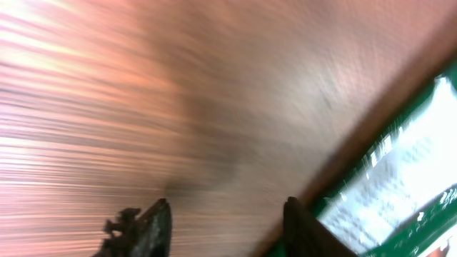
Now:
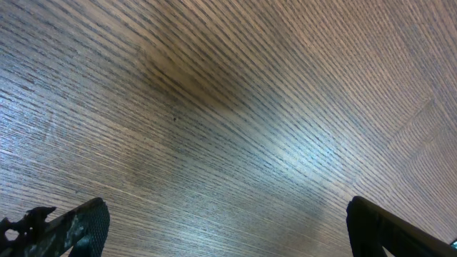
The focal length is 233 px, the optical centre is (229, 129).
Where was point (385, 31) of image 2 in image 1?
out of view
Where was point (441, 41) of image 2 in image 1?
out of view
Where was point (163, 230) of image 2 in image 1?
out of view
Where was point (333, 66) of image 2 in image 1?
out of view
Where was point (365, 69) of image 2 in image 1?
out of view
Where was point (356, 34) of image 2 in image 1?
out of view
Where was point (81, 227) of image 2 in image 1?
on the gripper
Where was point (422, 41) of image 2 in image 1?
out of view
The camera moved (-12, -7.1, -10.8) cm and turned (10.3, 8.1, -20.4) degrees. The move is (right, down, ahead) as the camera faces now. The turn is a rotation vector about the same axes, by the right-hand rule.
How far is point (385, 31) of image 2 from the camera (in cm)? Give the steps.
Match in image 1: out of view, so can't triangulate
Estimated depth ≈ 12.5 cm
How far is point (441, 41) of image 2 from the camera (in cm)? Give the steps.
Match in image 1: out of view, so can't triangulate
Estimated depth ≈ 14.0 cm
